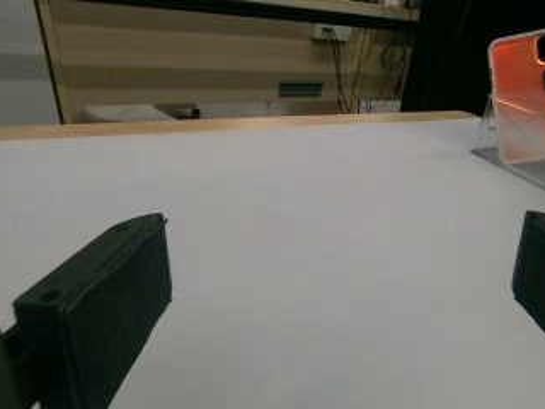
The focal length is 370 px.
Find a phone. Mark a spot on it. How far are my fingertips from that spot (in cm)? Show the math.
Where the fingertips would meet: at (333, 229), depth ≈ 11.4 cm
Phone: at (528, 106), depth ≈ 42.3 cm
Ahead = object depth − fingertip depth = 42.3 − 11.4 = 30.9 cm
Right of the fingertips ≈ 25.2 cm
Down from the fingertips ≈ -12.0 cm
Straight-line distance = √(ahead² + right² + down²) = √(30.9² + 25.2² + (-12.0)²) = 41.6 cm
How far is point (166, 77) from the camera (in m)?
1.337
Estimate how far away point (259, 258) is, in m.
0.241
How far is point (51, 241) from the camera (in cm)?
22.9
